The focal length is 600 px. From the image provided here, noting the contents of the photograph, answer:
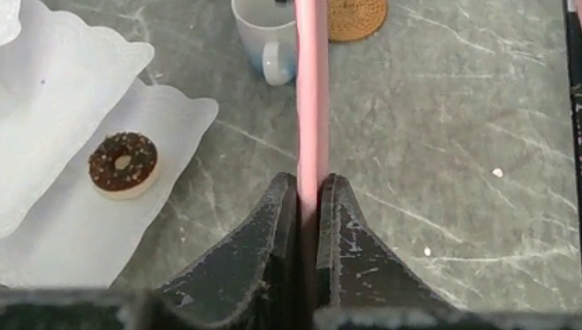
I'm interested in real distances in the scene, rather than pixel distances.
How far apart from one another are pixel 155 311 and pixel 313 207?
0.08 meters

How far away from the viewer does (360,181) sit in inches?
23.17

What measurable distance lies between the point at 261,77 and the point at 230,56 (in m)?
0.05

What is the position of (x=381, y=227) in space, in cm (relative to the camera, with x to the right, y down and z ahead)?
(8.5, 5.7, 56.1)

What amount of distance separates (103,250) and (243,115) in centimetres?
19.2

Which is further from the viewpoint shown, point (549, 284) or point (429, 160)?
point (429, 160)

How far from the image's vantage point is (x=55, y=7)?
30.59 inches

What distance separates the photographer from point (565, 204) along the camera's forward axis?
0.54m

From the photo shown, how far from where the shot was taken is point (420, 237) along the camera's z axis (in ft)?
1.81

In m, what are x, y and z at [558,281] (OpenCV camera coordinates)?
(0.231, 0.100, 0.510)

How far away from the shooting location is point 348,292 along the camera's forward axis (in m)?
0.08

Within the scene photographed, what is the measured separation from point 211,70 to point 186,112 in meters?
0.07

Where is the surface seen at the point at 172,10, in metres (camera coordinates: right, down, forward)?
(-0.145, -0.191, 0.744)

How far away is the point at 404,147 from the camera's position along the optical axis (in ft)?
1.97

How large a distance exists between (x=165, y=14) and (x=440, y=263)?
1.463ft

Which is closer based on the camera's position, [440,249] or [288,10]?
[440,249]

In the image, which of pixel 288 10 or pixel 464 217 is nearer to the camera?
pixel 464 217

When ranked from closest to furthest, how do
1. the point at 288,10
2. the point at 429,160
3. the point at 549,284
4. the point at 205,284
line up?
the point at 205,284
the point at 549,284
the point at 429,160
the point at 288,10

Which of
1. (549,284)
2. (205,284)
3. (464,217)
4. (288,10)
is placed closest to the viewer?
(205,284)

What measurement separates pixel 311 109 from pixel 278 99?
20.85 inches

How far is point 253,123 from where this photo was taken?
64.1cm

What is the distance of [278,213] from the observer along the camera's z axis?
0.11 m

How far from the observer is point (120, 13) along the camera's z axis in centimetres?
75.5
